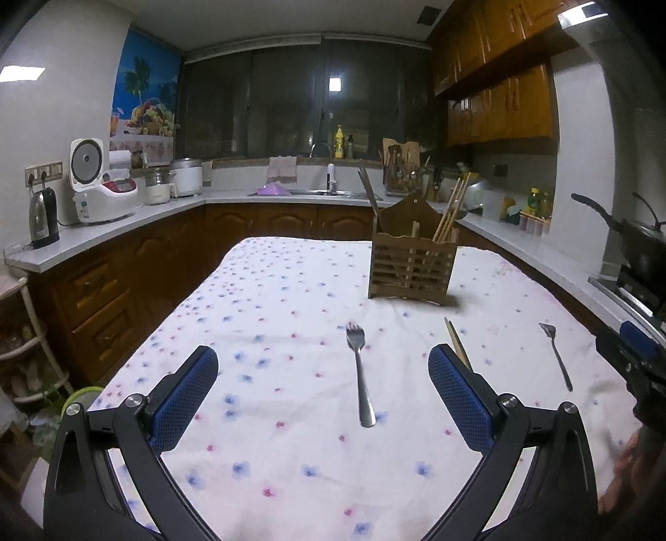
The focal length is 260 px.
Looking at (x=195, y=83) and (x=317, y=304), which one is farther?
(x=195, y=83)

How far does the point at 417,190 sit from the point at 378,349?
65.13 inches

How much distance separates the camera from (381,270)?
16.74 inches

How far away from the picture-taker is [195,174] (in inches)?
61.98

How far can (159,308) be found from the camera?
1088mm

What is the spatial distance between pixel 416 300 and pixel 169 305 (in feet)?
4.019

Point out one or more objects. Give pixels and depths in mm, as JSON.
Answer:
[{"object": "fork", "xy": [360, 375], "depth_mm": 271}, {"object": "flowered tablecloth", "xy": [267, 300], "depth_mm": 419}]

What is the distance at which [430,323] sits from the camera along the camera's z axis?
0.370 m

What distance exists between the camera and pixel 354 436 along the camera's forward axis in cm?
19.5

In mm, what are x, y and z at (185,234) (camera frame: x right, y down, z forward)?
(-759, -220, 1295)

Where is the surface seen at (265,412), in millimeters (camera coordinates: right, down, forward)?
(-53, 134, 217)

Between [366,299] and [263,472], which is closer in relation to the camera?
[263,472]

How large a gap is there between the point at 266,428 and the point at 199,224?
148.2 centimetres

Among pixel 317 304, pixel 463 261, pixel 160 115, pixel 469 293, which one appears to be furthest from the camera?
pixel 160 115

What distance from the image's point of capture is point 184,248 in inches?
51.01

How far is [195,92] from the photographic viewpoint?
177.0cm

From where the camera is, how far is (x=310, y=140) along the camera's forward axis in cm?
191.1

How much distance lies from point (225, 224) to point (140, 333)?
0.833 m
